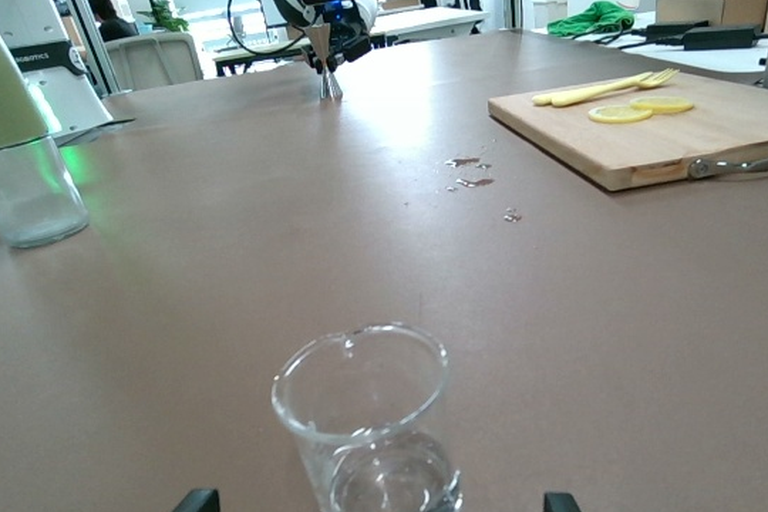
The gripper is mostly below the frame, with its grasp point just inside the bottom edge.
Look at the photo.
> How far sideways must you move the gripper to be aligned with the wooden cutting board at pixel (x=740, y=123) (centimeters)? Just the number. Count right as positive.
27.5
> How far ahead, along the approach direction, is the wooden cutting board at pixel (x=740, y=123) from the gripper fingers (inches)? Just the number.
12.1
